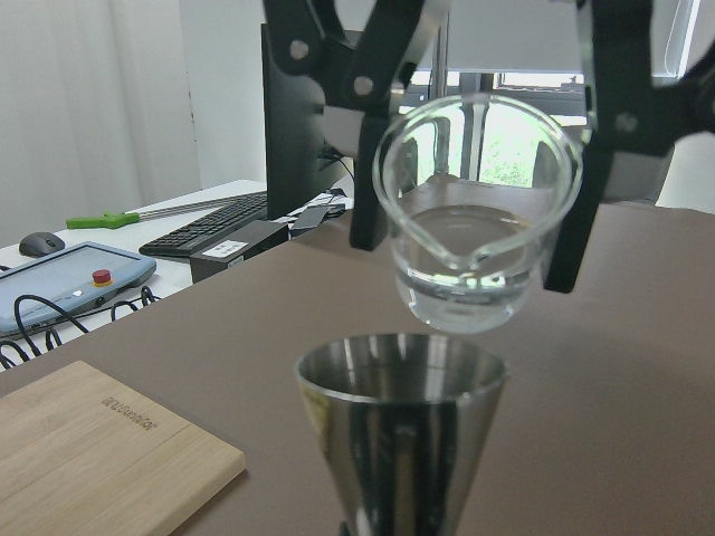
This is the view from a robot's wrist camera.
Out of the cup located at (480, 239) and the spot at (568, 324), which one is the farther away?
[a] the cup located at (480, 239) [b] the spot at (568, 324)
[b]
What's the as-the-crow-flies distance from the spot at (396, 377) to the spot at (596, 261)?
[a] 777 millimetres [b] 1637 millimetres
[a]
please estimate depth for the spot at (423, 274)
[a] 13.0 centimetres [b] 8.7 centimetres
[a]
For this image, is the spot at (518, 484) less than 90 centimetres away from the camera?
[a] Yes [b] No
[a]
